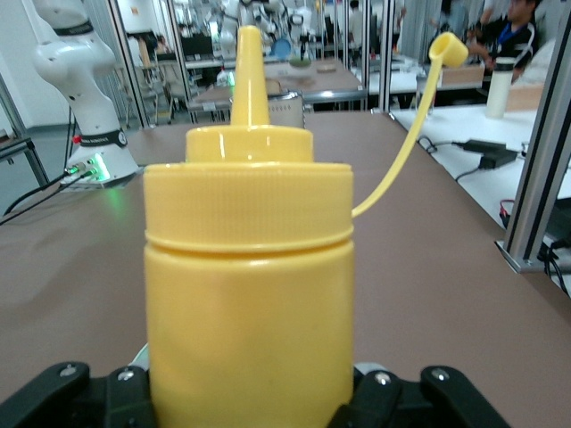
which of the point at (3, 152) and the cap at pixel (450, 48) does the camera see from farther away
=> point at (3, 152)
Is there a bottle in view?
=> Yes.
Roughly how far is the point at (476, 309) from the point at (75, 187) in the actual scene? Use inches. No need to be exact. Digits only.
=> 43
What depth does the camera see the point at (471, 165) at? Use inches. No need to be exact. Digits only.
=> 38
